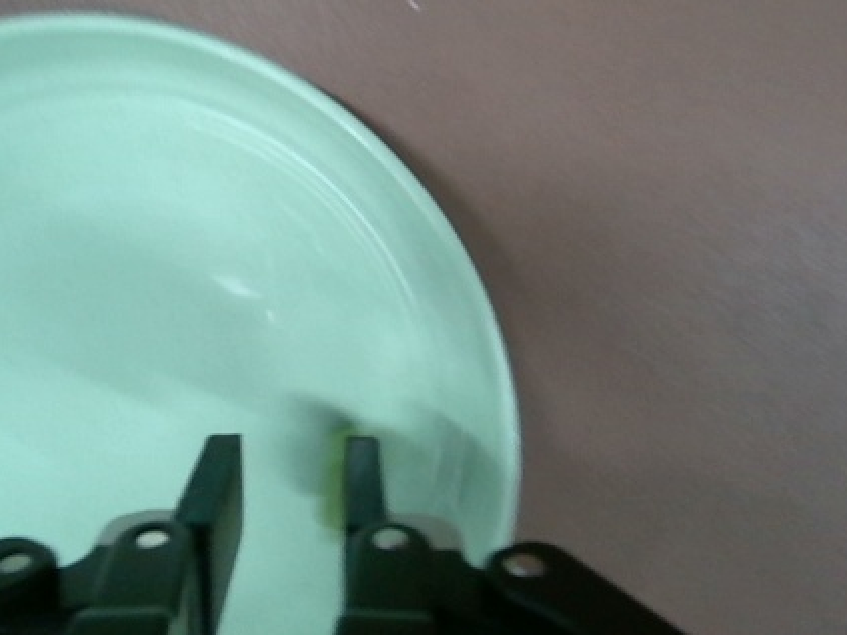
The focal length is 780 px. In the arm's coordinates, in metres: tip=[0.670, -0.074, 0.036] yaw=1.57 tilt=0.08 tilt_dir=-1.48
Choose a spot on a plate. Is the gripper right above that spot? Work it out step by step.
Plate: at (67, 247)
Where the gripper would land: (309, 446)
Gap right in the image ≈ -0.062 m
Gap up in the image ≈ 0.052 m
Image right, in the arm's axes = (cos(yaw), sin(yaw)) = (cos(1.57), sin(1.57)) = (0.001, 1.000)
Image up, in the arm's axes = (-sin(yaw), cos(yaw)) = (-1.000, 0.001)
Move = gap right × image right + gap up × image up = -0.062 × (0.001, 1.000) + 0.052 × (-1.000, 0.001) = (-0.052, -0.062) m
Goal = tip + move = (0.670, -0.074) + (-0.052, -0.062) = (0.618, -0.136) m
Length of the move = √((-0.052)² + (-0.062)²) = 0.081 m
Lined up (within 0.02 m)? 0.081 ≥ 0.02, so no
